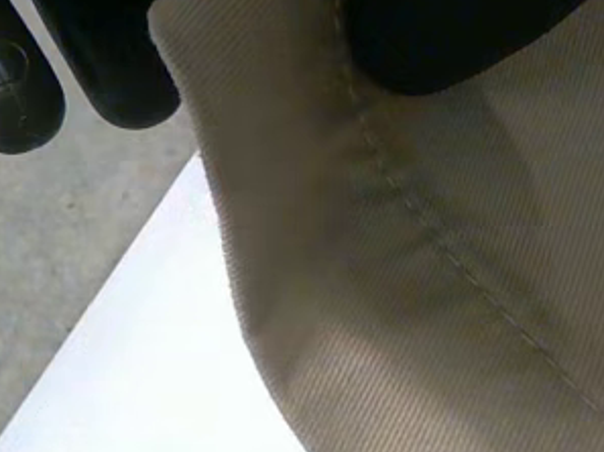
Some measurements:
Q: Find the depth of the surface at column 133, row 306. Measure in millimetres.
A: 475 mm
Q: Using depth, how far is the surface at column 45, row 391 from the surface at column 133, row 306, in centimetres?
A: 10.1 cm
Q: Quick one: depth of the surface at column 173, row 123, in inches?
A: 21.8 in
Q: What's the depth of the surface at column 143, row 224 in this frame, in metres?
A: 0.560 m
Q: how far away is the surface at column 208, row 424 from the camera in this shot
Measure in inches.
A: 12.5 in
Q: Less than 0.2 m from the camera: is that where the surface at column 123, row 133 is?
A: nope
